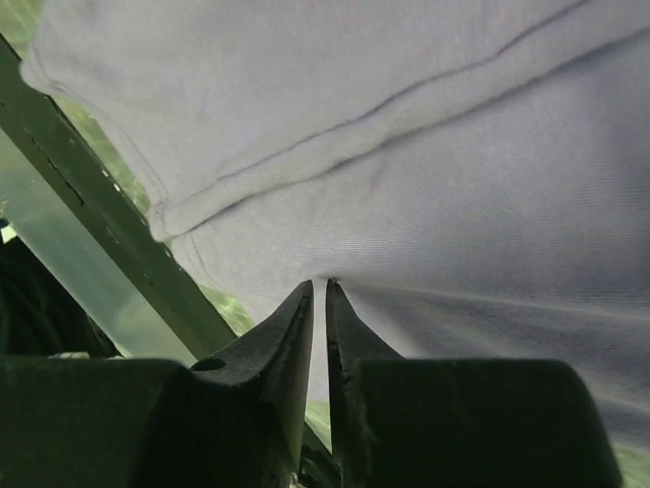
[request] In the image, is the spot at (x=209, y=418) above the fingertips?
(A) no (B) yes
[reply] A
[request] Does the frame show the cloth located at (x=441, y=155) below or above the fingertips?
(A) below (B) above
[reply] B
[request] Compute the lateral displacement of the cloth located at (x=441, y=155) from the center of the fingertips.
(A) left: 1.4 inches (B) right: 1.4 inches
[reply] B
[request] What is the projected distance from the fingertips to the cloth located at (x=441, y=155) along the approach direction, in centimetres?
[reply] 0.6 centimetres.
